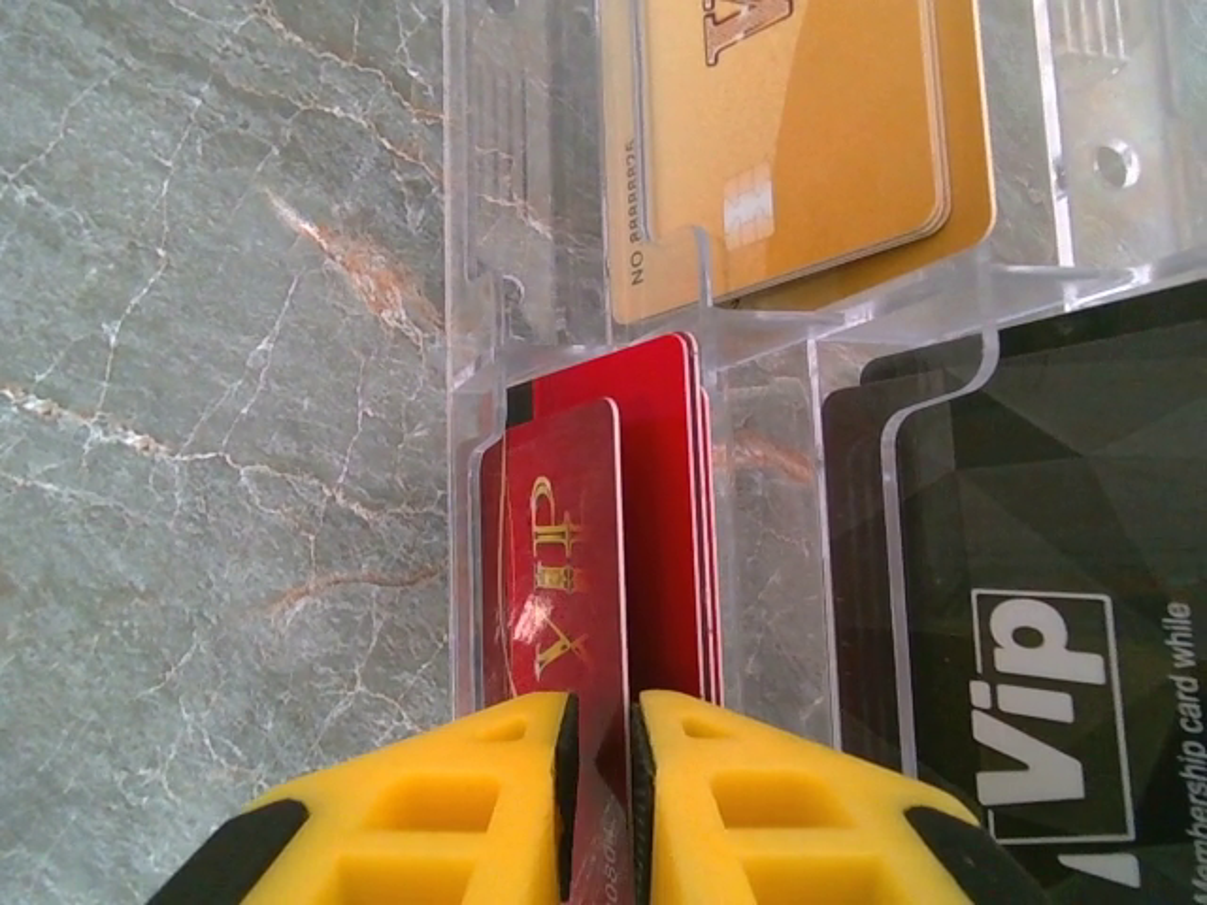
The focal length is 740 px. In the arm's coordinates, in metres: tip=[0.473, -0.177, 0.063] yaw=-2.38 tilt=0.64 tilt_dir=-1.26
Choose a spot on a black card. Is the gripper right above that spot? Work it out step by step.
Black card: pixel (1057, 625)
Going straight down, the gripper lands at: (603, 728)
Offset right in the picture ≈ 0.044 m
Offset up in the picture ≈ 0.013 m
Picture right, in the arm's axes = (cos(yaw), sin(yaw)) = (cos(-2.38), sin(-2.38)) = (-0.724, -0.690)
Picture up, in the arm's axes = (-sin(yaw), cos(yaw)) = (0.690, -0.724)
Move = offset right * picture right + offset up * picture up = 0.044 * (-0.724, -0.690) + 0.013 * (0.690, -0.724) = (-0.023, -0.040) m
New position = tip + move = (0.473, -0.177) + (-0.023, -0.040) = (0.450, -0.217) m
Distance to move = sqrt((-0.023)^2 + (-0.040)^2) = 0.046 m
Lined up (within 0.02 m)? 0.046 >= 0.02, so no
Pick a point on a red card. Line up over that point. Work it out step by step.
Red card: pixel (562, 568)
Going straight down, the gripper lands at: (603, 728)
Offset right in the picture ≈ -0.003 m
Offset up in the picture ≈ 0.020 m
Picture right, in the arm's axes = (cos(yaw), sin(yaw)) = (cos(-2.38), sin(-2.38)) = (-0.724, -0.690)
Picture up, in the arm's axes = (-sin(yaw), cos(yaw)) = (0.690, -0.724)
Move = offset right * picture right + offset up * picture up = -0.003 * (-0.724, -0.690) + 0.020 * (0.690, -0.724) = (0.016, -0.012) m
New position = tip + move = (0.473, -0.177) + (0.016, -0.012) = (0.489, -0.189) m
Distance to move = sqrt(0.016^2 + (-0.012)^2) = 0.02000 m
Already lined up (within 0.02 m)? 0.02000 >= 0.02, so no
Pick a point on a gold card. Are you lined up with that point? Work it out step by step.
Gold card: pixel (793, 153)
Going straight down, the gripper lands at: (603, 728)
Offset right in the picture ≈ 0.025 m
Offset up in the picture ≈ 0.074 m
Picture right, in the arm's axes = (cos(yaw), sin(yaw)) = (cos(-2.38), sin(-2.38)) = (-0.724, -0.690)
Picture up, in the arm's axes = (-sin(yaw), cos(yaw)) = (0.690, -0.724)
Move = offset right * picture right + offset up * picture up = 0.025 * (-0.724, -0.690) + 0.074 * (0.690, -0.724) = (0.033, -0.071) m
New position = tip + move = (0.473, -0.177) + (0.033, -0.071) = (0.506, -0.248) m
Distance to move = sqrt(0.033^2 + (-0.071)^2) = 0.078 m
Lined up (within 0.02 m)? 0.078 >= 0.02, so no
